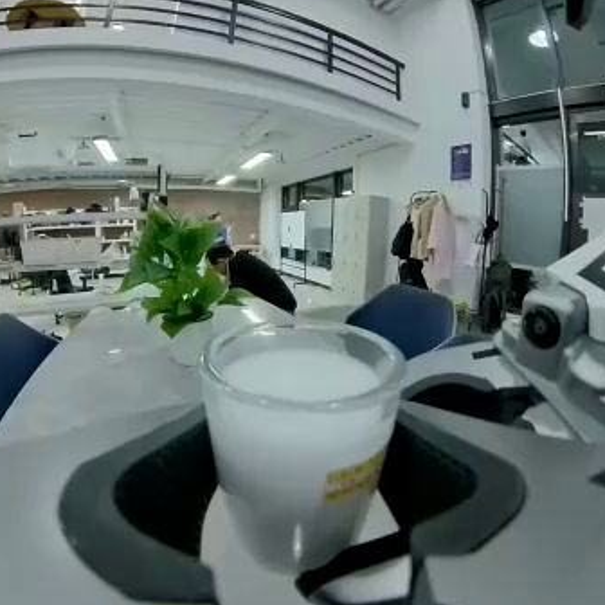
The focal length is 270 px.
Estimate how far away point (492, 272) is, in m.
2.767
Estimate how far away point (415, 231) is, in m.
3.208
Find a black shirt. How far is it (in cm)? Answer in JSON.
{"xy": [251, 274], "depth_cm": 200.7}
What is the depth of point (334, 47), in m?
2.989
